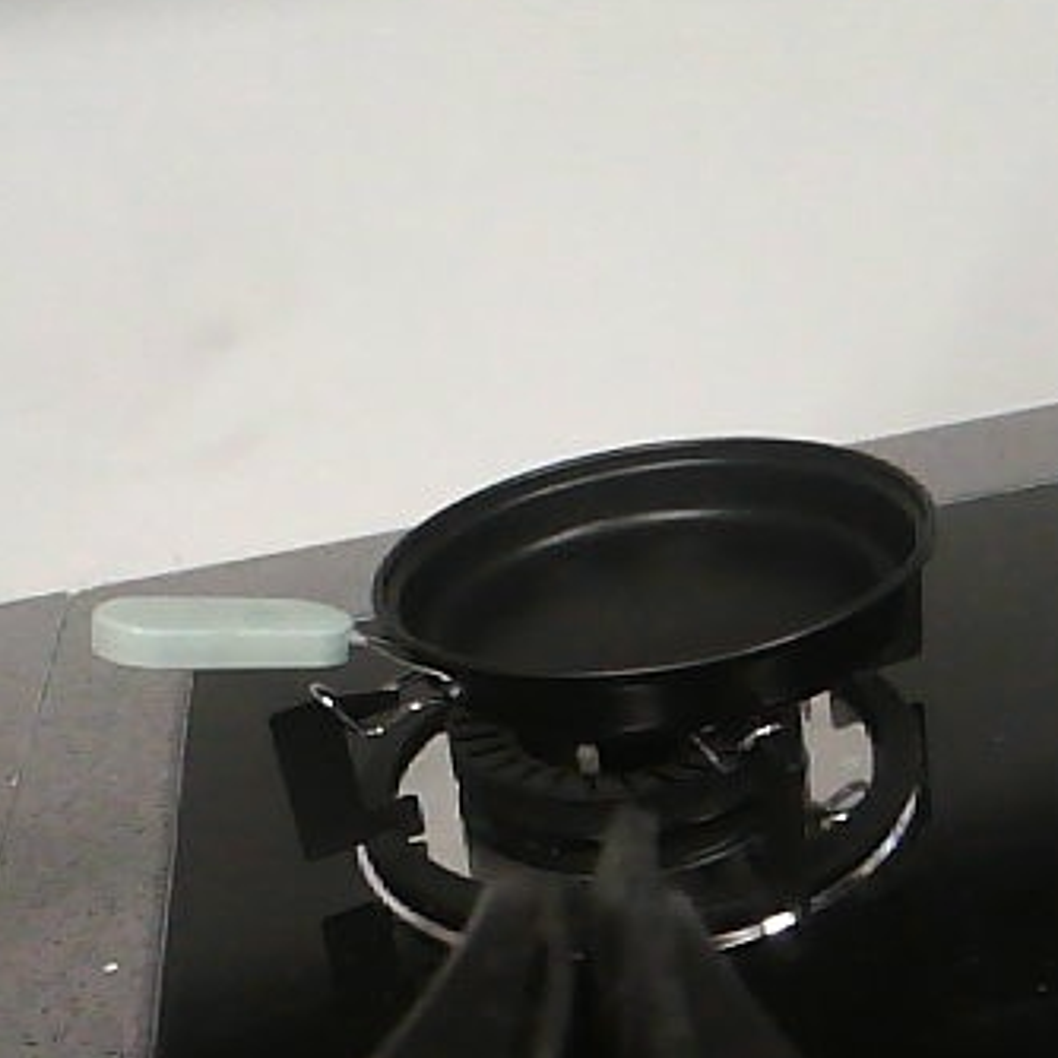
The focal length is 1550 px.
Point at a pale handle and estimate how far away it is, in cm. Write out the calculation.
Position in the image: (137, 631)
Edges: (93, 633), (353, 633)
Size in the image = 353 - 93 = 260 px
Real size ~ 6.3 cm
Distance from the camera = focal length * real size / size in the image = 1550 * 6.3 / 260 = 37.6 cm
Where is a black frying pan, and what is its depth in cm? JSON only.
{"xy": [701, 584], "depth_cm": 49.2}
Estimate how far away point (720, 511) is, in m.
0.52
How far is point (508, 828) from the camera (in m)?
0.45
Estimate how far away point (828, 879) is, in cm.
43.1
